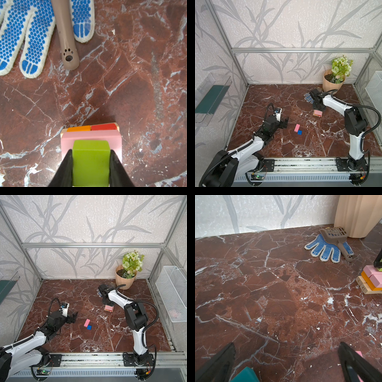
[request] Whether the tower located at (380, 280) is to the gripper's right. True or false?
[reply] true
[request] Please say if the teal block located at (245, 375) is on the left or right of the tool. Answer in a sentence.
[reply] The lateral correction needed for the teal block located at (245, 375) is to the left.
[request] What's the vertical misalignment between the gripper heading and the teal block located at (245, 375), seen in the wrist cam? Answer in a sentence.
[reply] Measured in the wrist cam image, the teal block located at (245, 375)'s vertical distance from the end effector's aim line is 7.1 centimetres down.
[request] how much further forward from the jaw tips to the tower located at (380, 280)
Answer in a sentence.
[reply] In the pointing direction, the distance still to close between the jaws and the tower located at (380, 280) is 16.4 centimetres.
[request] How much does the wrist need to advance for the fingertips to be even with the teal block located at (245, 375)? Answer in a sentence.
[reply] To be level with the teal block located at (245, 375), the gripper must still advance 1.4 centimetres.
